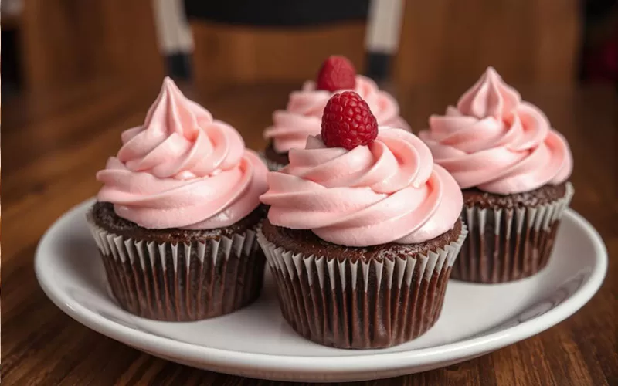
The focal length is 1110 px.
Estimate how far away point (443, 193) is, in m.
0.40
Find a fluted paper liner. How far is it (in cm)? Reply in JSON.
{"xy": [361, 294], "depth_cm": 40.0}
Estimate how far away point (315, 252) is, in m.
0.39
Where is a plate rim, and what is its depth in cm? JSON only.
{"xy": [324, 363], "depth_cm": 35.7}
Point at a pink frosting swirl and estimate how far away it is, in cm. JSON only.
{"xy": [365, 191], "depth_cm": 39.2}
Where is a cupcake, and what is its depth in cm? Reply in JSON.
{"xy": [361, 232], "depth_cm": 38.7}
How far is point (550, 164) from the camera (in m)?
0.46
